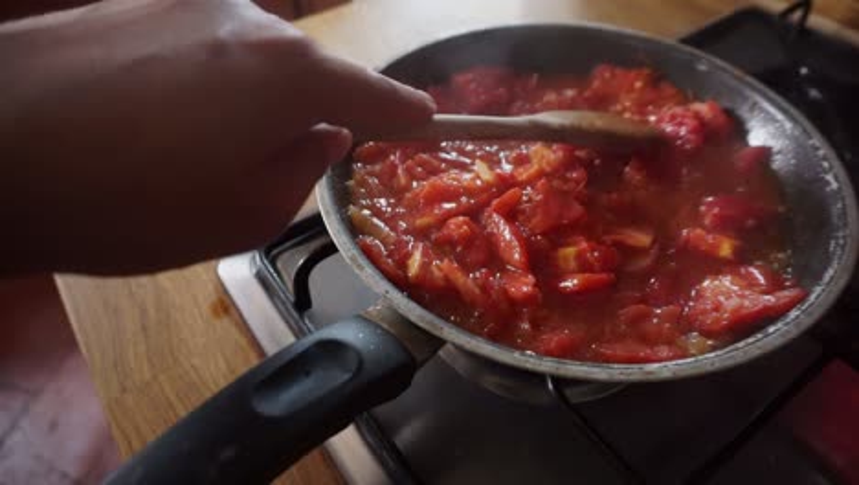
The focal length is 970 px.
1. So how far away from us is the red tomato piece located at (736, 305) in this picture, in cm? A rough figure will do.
44
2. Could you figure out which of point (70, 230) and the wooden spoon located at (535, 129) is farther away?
wooden spoon located at (535, 129)
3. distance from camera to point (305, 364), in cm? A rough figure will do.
37
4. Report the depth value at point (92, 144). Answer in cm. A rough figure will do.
29
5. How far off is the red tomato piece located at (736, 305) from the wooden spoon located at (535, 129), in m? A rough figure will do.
0.13
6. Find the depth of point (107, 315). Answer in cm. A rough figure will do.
47
